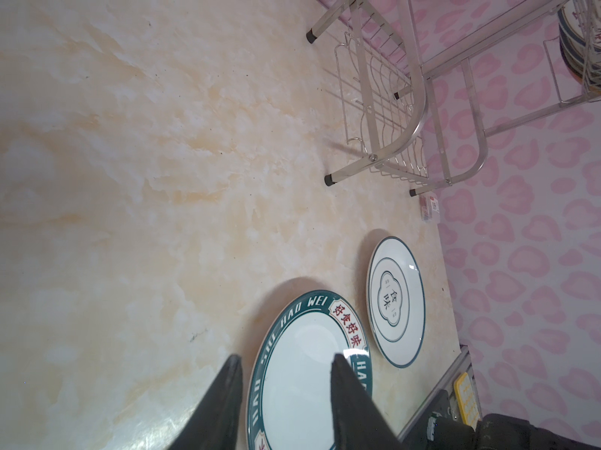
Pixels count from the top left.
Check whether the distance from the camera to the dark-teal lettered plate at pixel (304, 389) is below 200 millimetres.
no
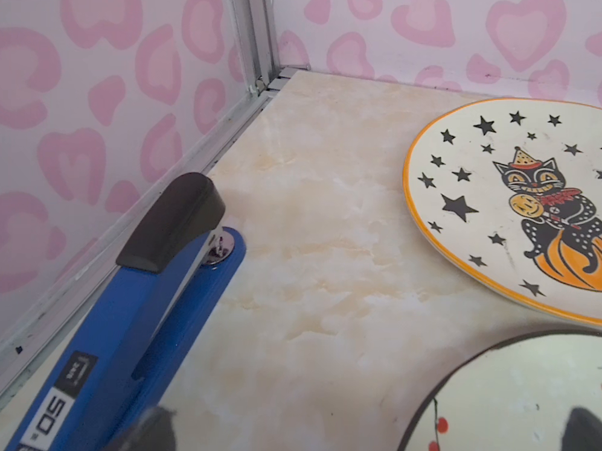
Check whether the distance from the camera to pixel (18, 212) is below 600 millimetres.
yes
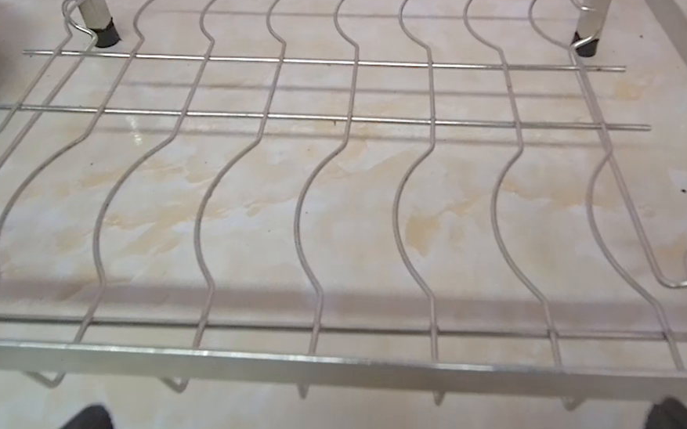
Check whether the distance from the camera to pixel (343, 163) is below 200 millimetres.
no
